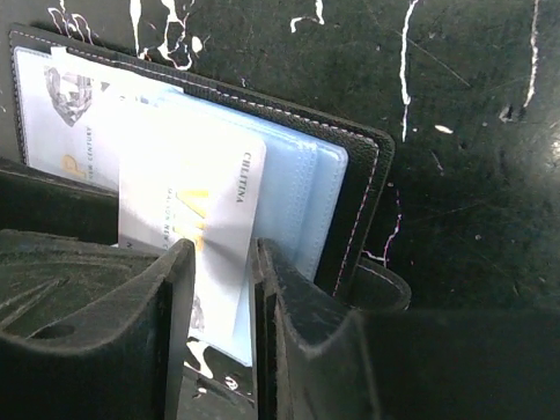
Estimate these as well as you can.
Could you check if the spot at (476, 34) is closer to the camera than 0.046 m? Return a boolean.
False
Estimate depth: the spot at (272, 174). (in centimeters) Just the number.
13.8
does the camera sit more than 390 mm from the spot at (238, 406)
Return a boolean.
False
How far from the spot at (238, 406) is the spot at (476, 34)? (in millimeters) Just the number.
178
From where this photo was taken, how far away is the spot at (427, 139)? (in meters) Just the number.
0.123
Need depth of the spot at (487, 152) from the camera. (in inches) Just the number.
4.6
